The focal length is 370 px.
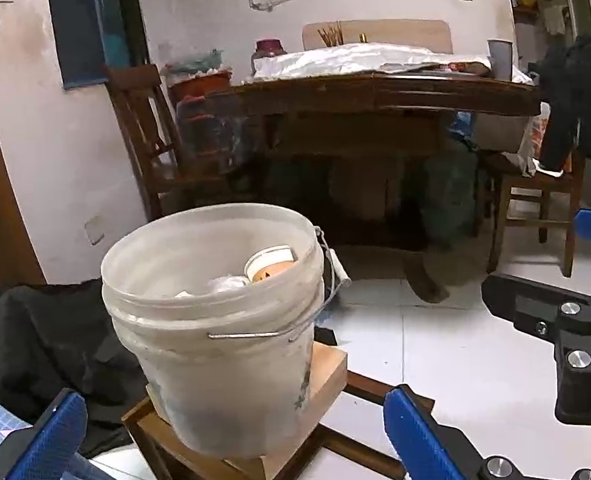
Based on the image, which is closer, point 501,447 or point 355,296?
point 501,447

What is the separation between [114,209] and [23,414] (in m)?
0.927

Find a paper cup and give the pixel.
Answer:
(270, 264)

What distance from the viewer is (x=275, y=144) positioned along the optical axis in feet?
3.216

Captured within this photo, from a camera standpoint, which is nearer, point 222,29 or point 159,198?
point 159,198

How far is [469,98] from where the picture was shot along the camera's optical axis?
704 mm

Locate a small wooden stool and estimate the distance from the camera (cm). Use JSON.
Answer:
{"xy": [283, 448], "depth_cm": 46.6}

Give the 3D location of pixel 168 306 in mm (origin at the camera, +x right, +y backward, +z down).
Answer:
(-107, -300, 56)

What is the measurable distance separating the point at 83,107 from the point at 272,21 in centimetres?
108.9

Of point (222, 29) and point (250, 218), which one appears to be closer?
point (250, 218)

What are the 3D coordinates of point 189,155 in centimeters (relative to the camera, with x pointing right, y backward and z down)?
(-51.1, -176.0, -42.5)

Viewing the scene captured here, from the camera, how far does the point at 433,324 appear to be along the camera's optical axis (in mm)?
1130

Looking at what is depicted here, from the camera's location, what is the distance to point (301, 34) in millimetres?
1732

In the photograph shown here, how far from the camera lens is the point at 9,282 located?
3.318 ft

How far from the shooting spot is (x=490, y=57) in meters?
0.961

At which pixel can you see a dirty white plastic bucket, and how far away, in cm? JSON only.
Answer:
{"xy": [227, 346], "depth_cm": 31.4}

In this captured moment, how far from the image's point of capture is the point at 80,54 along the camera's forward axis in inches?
46.70

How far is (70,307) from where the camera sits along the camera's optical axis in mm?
916

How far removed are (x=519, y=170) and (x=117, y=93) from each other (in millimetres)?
1640

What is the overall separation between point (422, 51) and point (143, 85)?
1203mm
